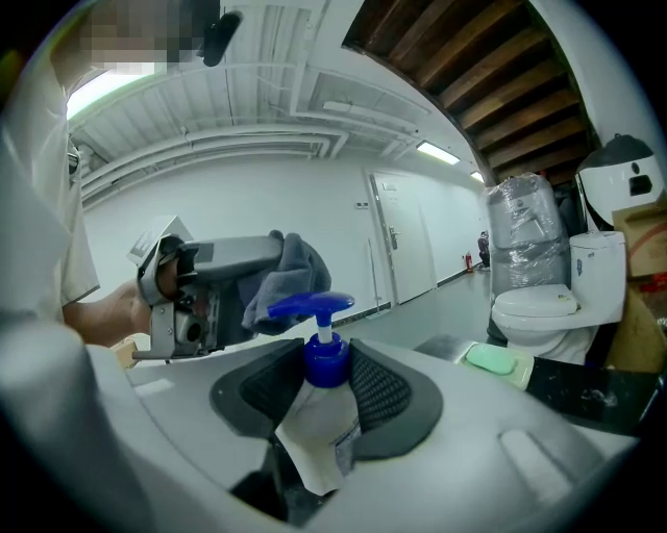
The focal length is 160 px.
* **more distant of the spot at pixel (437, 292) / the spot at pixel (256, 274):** The spot at pixel (437, 292).
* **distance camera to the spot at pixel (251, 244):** 0.13 m.
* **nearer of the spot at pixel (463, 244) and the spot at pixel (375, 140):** The spot at pixel (375, 140).
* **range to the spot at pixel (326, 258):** 1.84 m.
